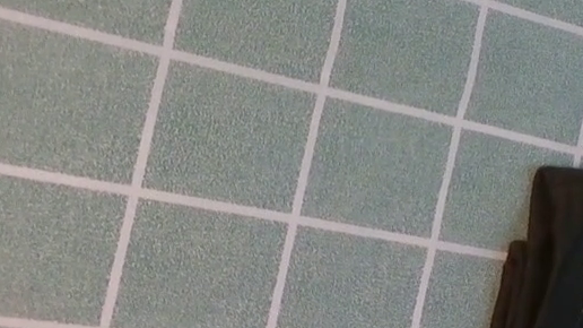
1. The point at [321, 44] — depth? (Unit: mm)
310 millimetres.
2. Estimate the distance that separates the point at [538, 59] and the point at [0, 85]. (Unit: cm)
16.8 centimetres.
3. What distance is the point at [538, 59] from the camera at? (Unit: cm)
33.4 centimetres.
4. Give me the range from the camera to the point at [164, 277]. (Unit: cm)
29.9 centimetres.
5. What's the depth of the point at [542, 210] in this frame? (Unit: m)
0.333 metres.
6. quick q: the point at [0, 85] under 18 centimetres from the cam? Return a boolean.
False
